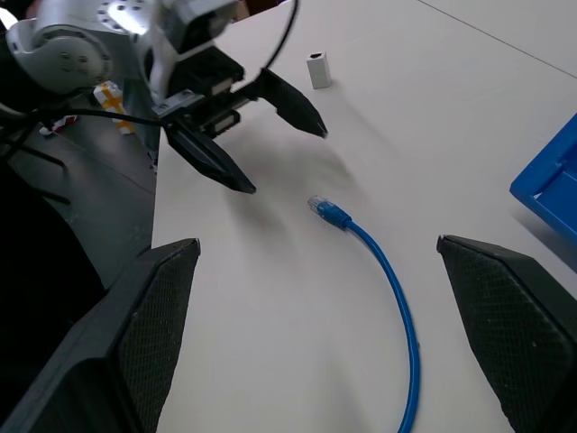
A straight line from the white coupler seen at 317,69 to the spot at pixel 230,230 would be 19.5 centimeters long.
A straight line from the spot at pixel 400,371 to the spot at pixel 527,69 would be 29.1 centimeters long.
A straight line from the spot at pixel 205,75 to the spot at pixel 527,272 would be 23.1 centimeters long.
